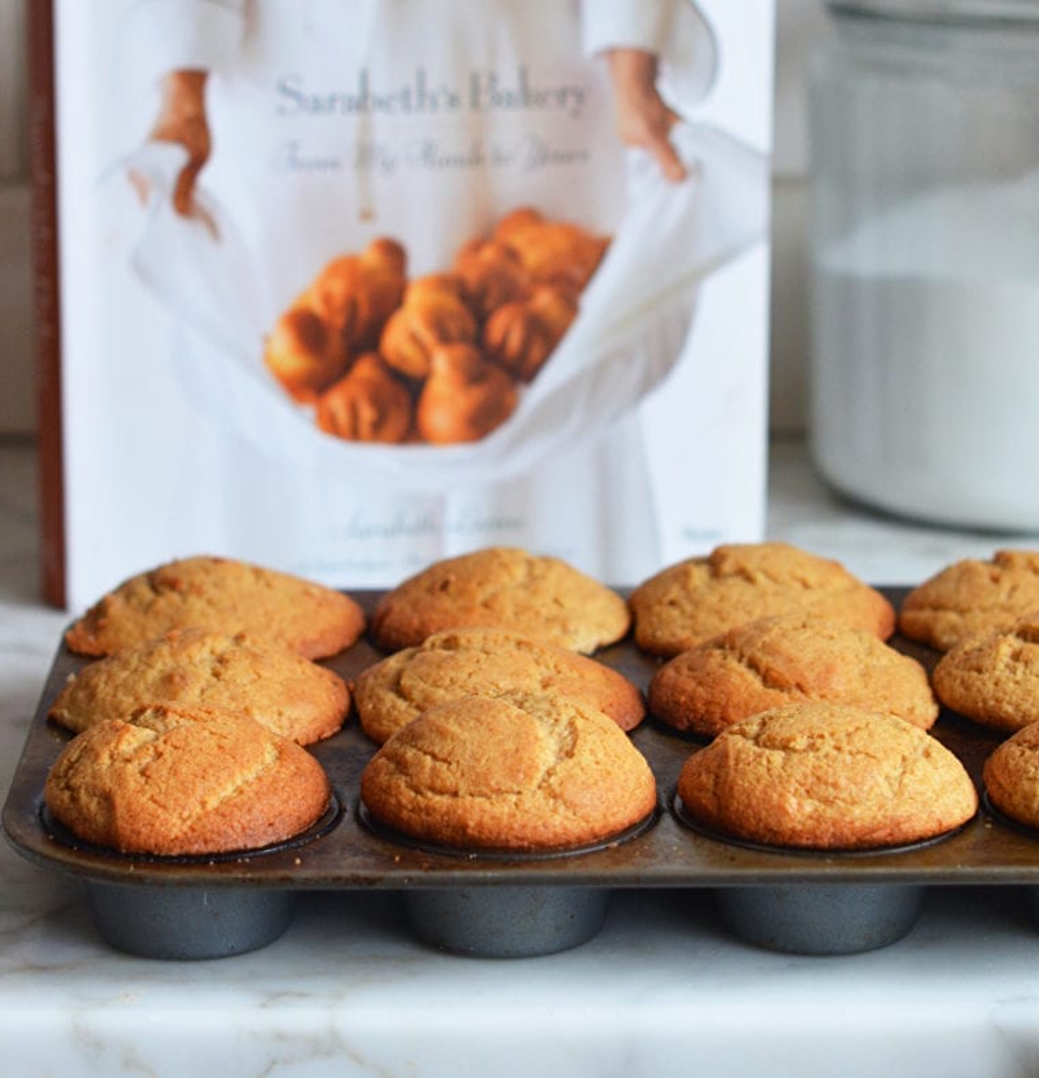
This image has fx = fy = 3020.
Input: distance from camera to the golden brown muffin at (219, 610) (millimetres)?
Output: 814 millimetres
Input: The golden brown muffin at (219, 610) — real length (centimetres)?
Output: 7.6 centimetres
